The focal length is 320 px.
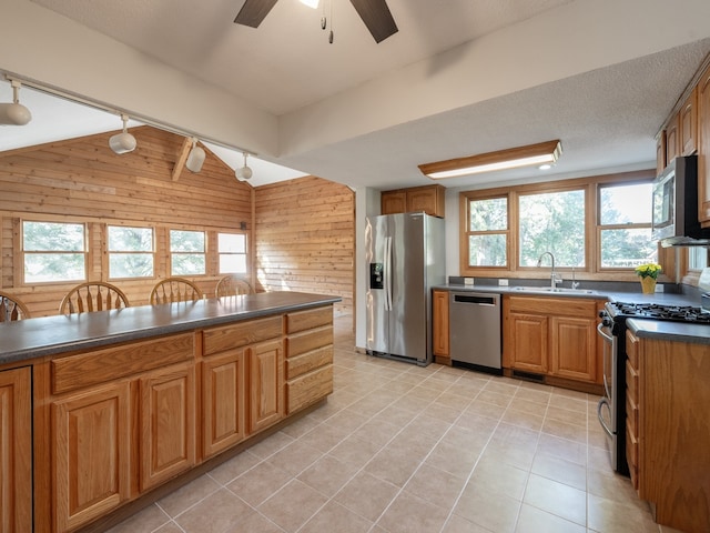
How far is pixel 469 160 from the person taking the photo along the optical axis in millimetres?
2986

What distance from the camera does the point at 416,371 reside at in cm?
364

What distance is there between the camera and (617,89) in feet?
5.90

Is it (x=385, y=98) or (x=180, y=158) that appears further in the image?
(x=180, y=158)

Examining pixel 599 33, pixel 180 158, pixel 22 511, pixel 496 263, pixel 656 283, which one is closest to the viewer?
pixel 22 511

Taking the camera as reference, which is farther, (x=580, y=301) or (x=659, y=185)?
(x=580, y=301)

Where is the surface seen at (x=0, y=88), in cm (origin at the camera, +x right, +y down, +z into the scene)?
(-267, -134, 244)

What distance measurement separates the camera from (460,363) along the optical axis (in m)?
3.77

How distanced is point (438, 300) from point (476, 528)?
2531 mm

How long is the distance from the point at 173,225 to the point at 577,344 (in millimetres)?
7171

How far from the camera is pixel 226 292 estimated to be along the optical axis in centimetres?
333

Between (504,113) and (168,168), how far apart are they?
678 centimetres

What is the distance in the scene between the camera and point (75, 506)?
1.36 m

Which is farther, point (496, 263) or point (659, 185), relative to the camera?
point (496, 263)

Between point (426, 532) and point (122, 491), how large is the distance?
141 centimetres

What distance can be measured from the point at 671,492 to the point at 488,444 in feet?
2.94

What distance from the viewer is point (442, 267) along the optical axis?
4.21m

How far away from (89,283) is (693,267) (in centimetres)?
473

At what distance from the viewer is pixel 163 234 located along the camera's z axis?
6664 millimetres

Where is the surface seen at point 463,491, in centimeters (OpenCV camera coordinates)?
(58, 120, 174)

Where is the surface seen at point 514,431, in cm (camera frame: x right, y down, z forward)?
(115, 119, 233)

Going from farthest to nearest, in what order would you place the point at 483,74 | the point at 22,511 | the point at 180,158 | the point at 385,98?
the point at 180,158 → the point at 385,98 → the point at 483,74 → the point at 22,511

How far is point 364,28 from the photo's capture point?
1.83 meters
